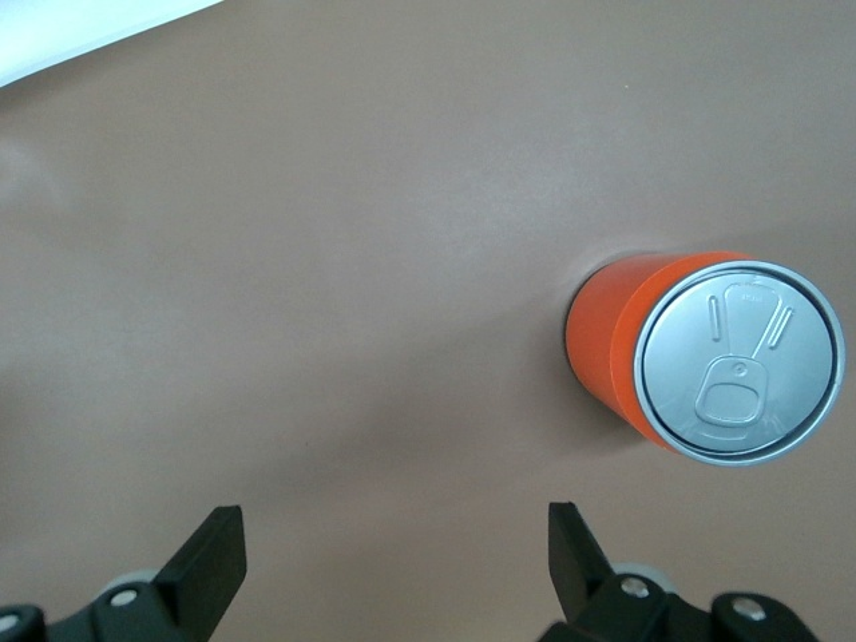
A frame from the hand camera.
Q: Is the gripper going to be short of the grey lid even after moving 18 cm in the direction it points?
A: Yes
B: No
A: A
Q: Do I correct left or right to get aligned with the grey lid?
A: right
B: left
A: A
